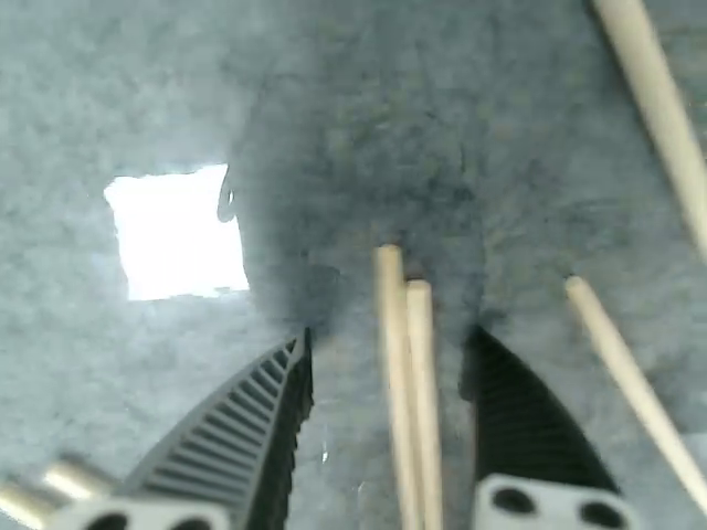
From where the picture was taken, the spot at column 672, row 296 is about 10.9 centimeters away.
The camera sees the spot at column 373, row 404 at a depth of 12.8 centimeters.
The camera sees the spot at column 167, row 96 at a depth of 8.6 centimeters.
When the spot at column 649, row 331 and the spot at column 136, row 172 are compared by distance to the camera, the closer is the spot at column 136, row 172.
Depth comparison of the spot at column 388, row 389 and the spot at column 358, row 247: the farther is the spot at column 388, row 389.
Between the spot at column 167, row 96 and the spot at column 649, row 331, the distance is 11.3 centimeters.
